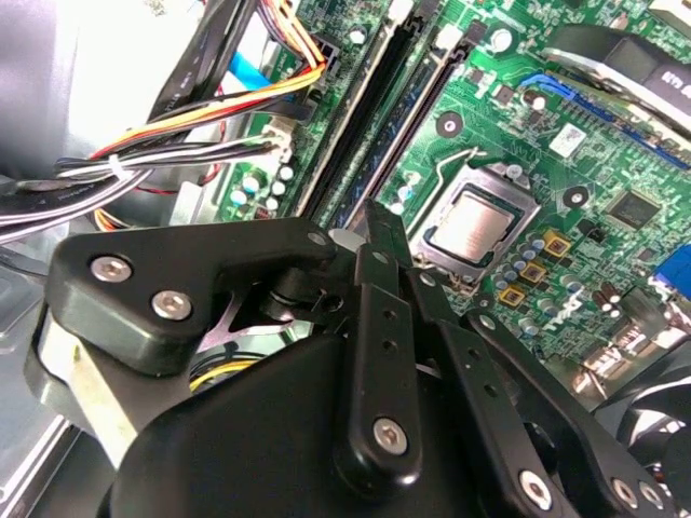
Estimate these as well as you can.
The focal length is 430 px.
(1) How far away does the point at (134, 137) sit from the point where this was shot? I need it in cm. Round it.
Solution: Roughly 15 cm.
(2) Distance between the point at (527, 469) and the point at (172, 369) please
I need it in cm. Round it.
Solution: Roughly 6 cm.
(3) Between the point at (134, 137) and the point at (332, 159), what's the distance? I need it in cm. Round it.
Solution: Roughly 8 cm.
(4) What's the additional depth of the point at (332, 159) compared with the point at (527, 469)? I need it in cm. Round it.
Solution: Roughly 13 cm.
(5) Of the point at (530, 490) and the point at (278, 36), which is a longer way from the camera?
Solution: The point at (278, 36).
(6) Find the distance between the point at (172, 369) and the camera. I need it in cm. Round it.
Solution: Roughly 7 cm.
